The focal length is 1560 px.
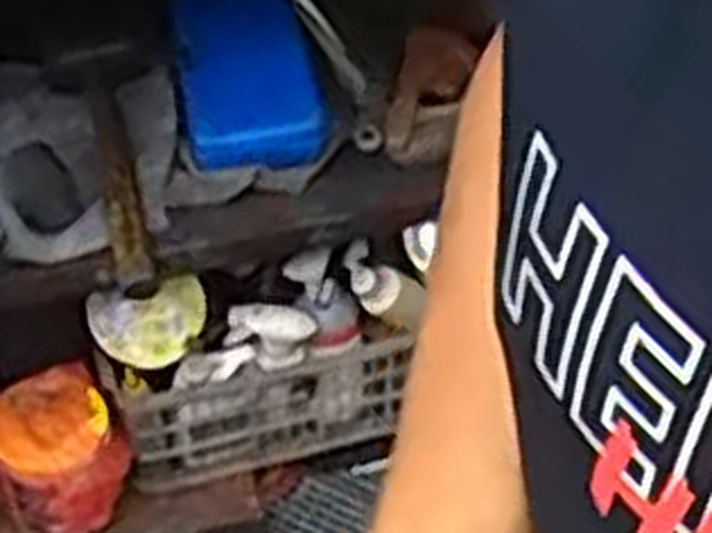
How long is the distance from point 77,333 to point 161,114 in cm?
22.8

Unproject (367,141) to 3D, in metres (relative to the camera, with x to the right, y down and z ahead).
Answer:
(0.009, -0.098, 1.235)

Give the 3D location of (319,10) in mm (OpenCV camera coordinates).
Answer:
(-32, -229, 1409)

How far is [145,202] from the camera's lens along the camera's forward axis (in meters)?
1.324

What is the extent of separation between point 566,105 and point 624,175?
23mm

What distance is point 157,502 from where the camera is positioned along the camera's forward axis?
1.550 m

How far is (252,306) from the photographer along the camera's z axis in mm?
1458

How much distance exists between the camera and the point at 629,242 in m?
0.263

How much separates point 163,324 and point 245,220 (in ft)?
0.703

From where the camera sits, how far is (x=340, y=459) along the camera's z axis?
5.363 ft

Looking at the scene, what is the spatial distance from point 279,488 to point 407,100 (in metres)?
0.510

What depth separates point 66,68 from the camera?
141.7 centimetres

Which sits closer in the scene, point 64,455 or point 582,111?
point 582,111

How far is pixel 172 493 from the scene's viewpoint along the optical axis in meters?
1.557

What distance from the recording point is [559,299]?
0.938ft

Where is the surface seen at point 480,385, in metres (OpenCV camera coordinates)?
(0.031, 0.030, 0.392)

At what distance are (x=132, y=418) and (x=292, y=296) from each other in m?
0.206

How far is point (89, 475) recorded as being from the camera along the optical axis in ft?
4.772

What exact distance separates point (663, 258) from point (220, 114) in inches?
43.85

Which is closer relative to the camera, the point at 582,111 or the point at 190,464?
the point at 582,111
